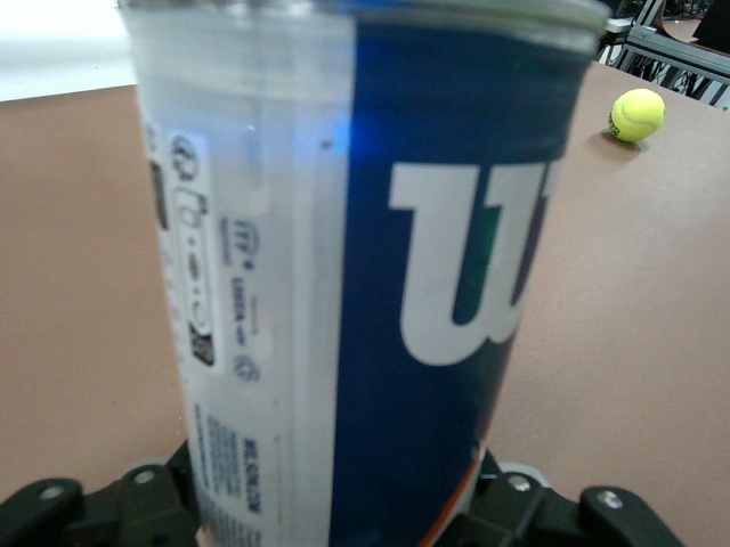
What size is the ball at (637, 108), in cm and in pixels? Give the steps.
Real size ≈ 6.9 cm
Edge pixels: (637, 89), (637, 140)
Size in pixels = 140 − 89 = 51 px
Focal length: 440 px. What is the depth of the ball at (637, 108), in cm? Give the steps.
Distance = focal length × real size / size in pixels = 440 × 6.9 / 51 = 59.5 cm
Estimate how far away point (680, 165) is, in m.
0.592
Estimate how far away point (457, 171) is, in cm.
6.4
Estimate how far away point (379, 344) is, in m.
0.072
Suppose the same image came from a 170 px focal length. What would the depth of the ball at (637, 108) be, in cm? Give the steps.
Distance = focal length × real size / size in pixels = 170 × 6.9 / 51 = 23.0 cm
